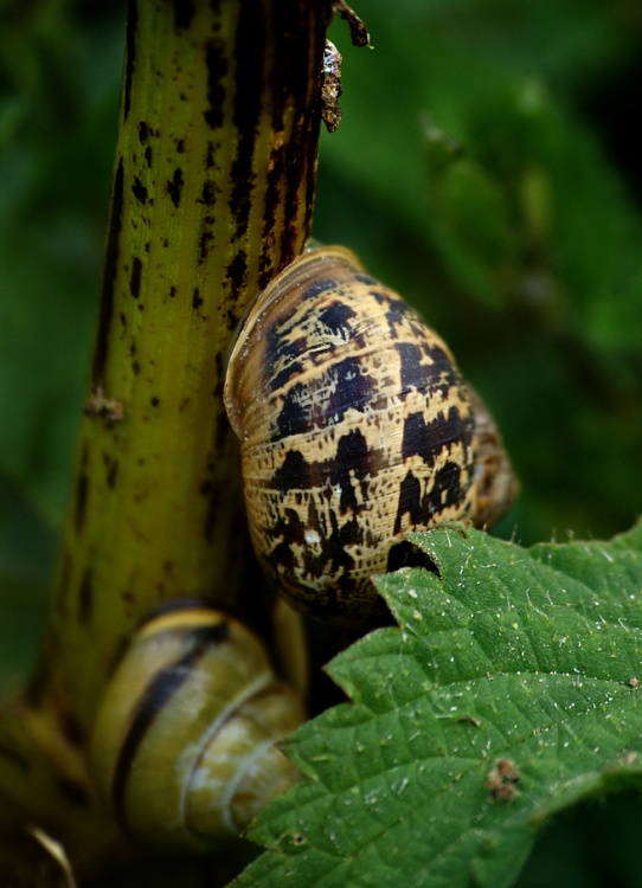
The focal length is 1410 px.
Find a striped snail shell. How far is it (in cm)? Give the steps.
Pixel: (352, 435)
Endpoints: (323, 250), (377, 609)
Span in pixels = √((377 - 323)² + (609 - 250)²) = 363 px
True span ≈ 2.9 cm
Depth = focal length × true span / span in pixels = 1410 × 2.9 / 363 = 11.3 cm
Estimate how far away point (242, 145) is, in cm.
10.5
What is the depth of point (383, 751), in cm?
10.7
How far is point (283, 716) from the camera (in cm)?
12.6
